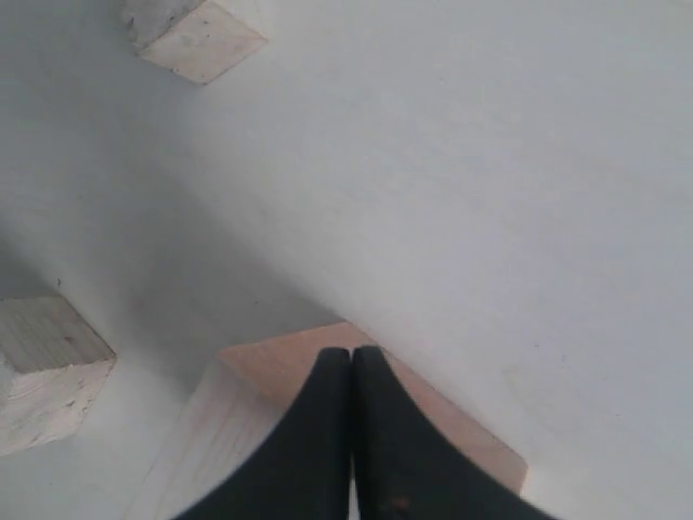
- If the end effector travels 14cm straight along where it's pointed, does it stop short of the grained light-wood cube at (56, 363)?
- nope
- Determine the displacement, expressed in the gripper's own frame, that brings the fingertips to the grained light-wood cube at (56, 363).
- The gripper should go 12.5cm left, 5.8cm down and 10.0cm forward.
